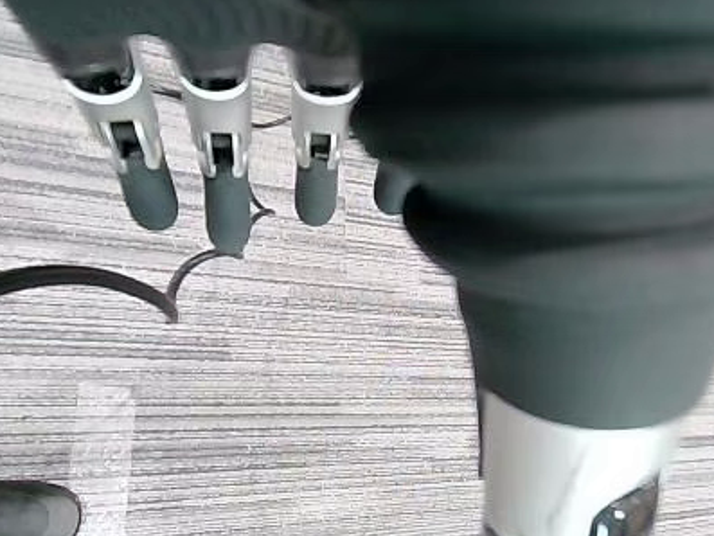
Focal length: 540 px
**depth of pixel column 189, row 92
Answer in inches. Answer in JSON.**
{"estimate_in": 5.5}

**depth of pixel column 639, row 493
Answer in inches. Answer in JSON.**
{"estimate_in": 3.3}

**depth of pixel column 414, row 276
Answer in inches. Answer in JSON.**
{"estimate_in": 29.2}

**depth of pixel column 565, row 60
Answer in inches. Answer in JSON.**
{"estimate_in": 2.0}

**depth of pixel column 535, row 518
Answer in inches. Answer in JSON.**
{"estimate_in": 3.2}

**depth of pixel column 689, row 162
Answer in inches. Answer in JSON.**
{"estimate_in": 2.2}

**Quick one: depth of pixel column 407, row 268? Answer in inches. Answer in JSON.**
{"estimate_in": 29.1}

